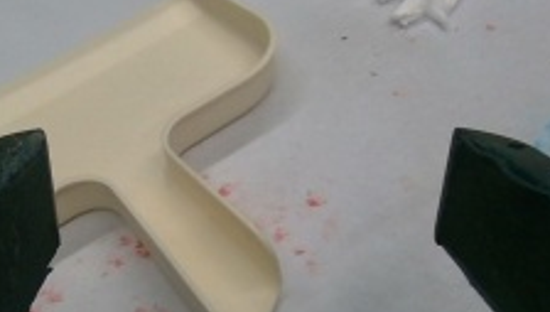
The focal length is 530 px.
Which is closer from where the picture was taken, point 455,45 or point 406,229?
point 406,229

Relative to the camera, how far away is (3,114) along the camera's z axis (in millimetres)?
236

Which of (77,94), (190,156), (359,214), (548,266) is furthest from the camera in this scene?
(77,94)

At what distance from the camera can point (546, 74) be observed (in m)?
0.23

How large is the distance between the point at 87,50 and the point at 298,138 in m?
0.12

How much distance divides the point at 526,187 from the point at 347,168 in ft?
0.38

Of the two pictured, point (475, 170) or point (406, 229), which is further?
point (406, 229)

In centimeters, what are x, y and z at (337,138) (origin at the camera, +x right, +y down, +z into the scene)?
(2.4, -0.6, 21.2)

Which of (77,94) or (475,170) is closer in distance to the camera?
(475,170)

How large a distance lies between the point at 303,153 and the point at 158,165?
5.6 centimetres

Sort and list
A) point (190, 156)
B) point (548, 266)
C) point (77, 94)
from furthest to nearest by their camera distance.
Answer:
1. point (77, 94)
2. point (190, 156)
3. point (548, 266)

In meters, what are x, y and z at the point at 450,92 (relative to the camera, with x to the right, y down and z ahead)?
(0.070, -0.025, 0.226)

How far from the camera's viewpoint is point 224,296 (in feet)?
0.54

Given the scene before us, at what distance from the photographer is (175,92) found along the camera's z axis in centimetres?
23.9

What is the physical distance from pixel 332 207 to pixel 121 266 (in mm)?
76

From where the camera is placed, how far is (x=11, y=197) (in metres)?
0.09

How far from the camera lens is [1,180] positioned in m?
0.08

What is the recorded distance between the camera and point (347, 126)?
216 millimetres

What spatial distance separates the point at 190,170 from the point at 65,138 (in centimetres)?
6.5

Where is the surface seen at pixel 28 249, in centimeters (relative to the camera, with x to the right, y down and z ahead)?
(-4.5, 1.7, 9.2)

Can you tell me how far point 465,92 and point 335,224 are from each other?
0.280ft

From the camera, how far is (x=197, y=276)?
170 mm

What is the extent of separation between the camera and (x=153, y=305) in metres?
0.16
